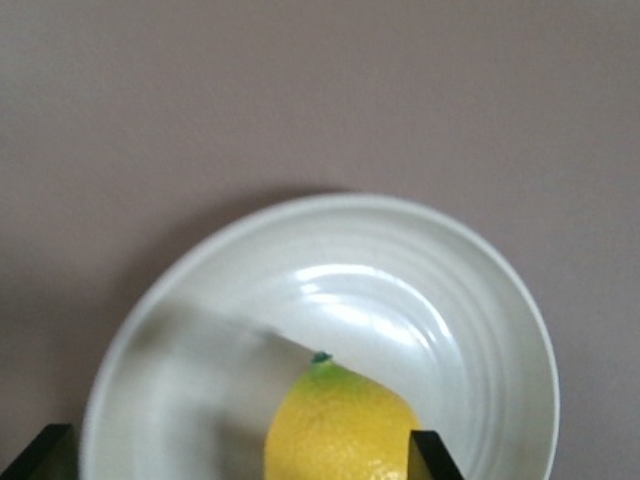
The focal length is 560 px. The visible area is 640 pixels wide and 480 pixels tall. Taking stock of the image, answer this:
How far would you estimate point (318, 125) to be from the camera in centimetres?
23.5

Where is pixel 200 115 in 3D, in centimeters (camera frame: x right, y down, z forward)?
(-4.7, -4.9, 21.9)

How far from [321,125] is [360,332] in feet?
0.288

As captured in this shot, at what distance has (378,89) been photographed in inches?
9.50

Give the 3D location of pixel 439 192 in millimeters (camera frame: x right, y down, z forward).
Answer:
(53, -21, 255)

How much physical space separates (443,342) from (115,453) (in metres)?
0.140

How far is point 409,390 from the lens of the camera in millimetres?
244

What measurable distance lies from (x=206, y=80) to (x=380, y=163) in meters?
0.081

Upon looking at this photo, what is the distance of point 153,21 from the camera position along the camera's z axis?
21.0 cm

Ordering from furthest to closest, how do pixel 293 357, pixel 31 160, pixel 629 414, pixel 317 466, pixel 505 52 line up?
pixel 629 414 → pixel 505 52 → pixel 293 357 → pixel 31 160 → pixel 317 466

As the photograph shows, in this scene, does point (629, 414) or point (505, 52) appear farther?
point (629, 414)

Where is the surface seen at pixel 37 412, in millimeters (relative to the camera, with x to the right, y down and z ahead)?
(-109, 67, 208)

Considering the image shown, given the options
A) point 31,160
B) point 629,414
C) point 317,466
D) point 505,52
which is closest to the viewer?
point 317,466

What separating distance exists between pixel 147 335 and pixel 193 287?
2.4 cm

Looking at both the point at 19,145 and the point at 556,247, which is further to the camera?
the point at 556,247

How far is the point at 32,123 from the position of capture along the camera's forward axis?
20.0cm

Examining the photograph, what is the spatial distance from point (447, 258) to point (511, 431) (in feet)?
0.280

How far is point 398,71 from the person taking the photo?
0.244 metres

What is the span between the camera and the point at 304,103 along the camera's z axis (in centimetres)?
23.2

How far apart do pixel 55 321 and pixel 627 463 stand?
29.1 cm

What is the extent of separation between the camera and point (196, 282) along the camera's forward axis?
20.6 cm

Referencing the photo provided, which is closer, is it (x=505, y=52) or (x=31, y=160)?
(x=31, y=160)

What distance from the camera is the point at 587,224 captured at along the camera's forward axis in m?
0.282
